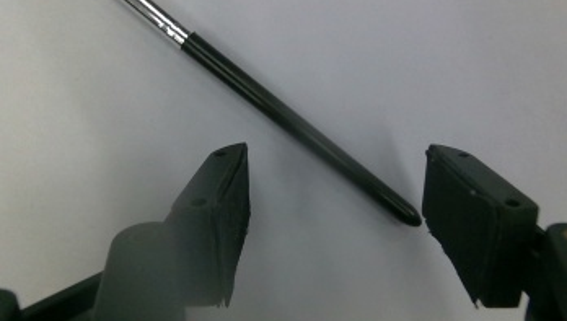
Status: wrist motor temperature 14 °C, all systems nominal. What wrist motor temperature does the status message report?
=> The reported wrist motor temperature is 14 °C.
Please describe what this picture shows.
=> A slender implement with a glossy black handle and a silver metal section lies diagonally on a plain, pale surface, with two dark gripper fingers in the foreground.
Estimate how far from the lens the spot at column 499, row 316 is. Report lengths in inches. Answer in JSON.
=> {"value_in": 5.3}
Guess how far the handle located at column 287, row 116 is from the lens. Report lengths in inches. Answer in JSON.
=> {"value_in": 4.7}
Need depth of the spot at column 328, row 251 from the camera. Report lengths in inches. Answer in JSON.
=> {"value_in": 5.2}
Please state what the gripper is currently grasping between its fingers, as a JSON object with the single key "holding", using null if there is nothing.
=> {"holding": null}
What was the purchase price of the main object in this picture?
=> Cannot be determined from the photo.
